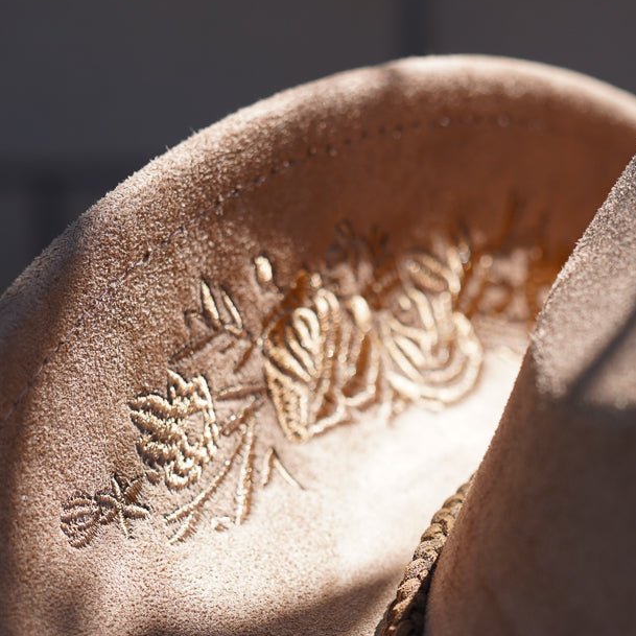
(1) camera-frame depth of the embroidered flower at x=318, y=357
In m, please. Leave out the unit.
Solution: 0.26
